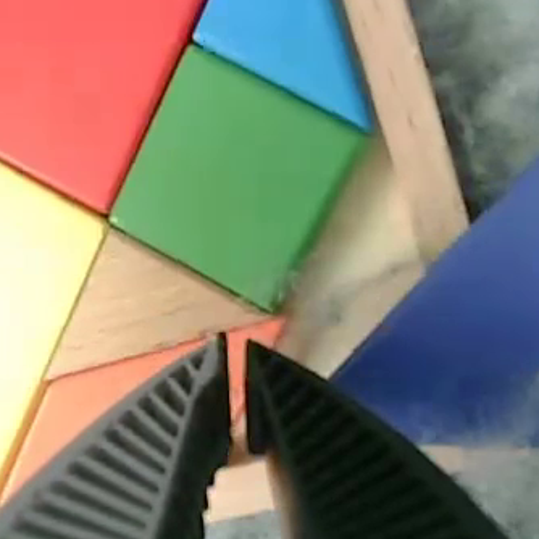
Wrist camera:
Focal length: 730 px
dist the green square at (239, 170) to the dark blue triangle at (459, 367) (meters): 0.050
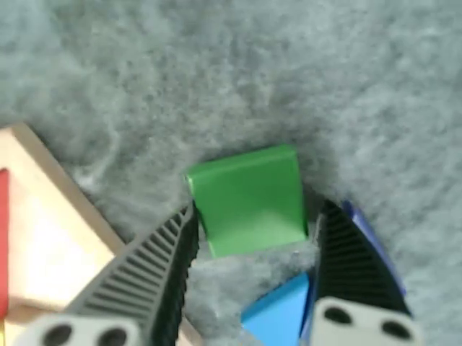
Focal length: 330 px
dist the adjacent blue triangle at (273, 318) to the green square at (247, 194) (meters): 0.056
